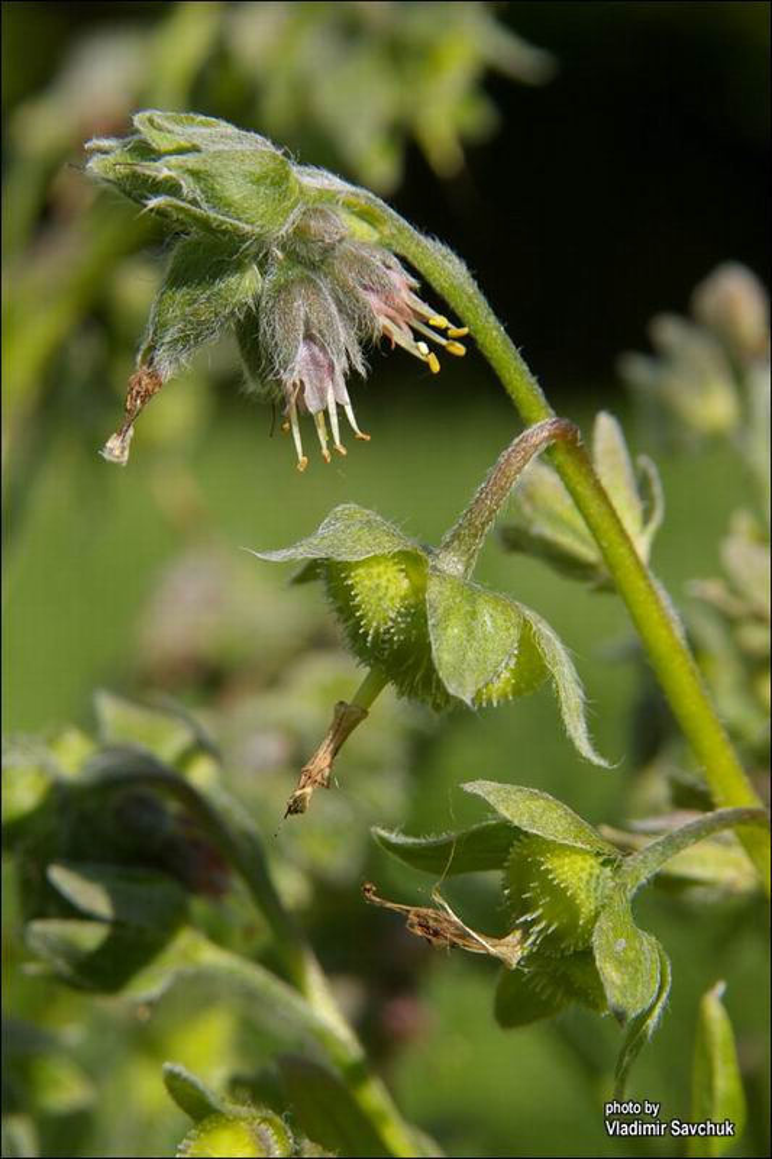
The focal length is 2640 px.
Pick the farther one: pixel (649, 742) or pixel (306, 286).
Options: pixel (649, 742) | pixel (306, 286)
pixel (649, 742)
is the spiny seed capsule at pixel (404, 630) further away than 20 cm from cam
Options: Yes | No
No
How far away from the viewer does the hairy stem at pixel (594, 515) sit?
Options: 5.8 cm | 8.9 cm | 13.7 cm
13.7 cm
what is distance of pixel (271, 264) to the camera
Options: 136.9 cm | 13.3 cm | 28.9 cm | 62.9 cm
13.3 cm
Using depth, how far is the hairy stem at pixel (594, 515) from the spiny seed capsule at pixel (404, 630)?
1.2 cm
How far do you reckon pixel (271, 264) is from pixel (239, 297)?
0.3 cm
